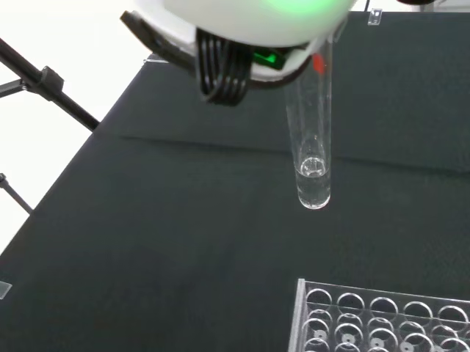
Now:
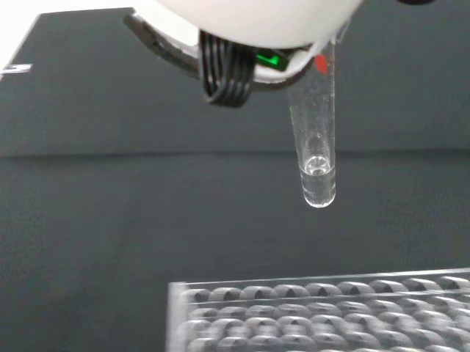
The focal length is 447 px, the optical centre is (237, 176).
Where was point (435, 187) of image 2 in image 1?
out of view
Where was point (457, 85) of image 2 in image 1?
out of view
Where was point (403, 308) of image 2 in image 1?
out of view
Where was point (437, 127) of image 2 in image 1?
out of view
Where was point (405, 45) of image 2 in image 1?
out of view
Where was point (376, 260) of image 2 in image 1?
out of view
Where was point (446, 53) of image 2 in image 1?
out of view
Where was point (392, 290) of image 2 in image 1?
out of view
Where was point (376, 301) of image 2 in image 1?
out of view
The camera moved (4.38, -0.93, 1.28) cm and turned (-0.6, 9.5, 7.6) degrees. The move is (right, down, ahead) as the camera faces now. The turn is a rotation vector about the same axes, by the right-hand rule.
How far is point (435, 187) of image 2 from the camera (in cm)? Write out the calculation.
In image 1: out of view, so can't triangulate
Depth ≈ 47.0 cm
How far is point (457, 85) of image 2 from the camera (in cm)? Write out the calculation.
In image 1: out of view, so can't triangulate
Depth ≈ 56.3 cm
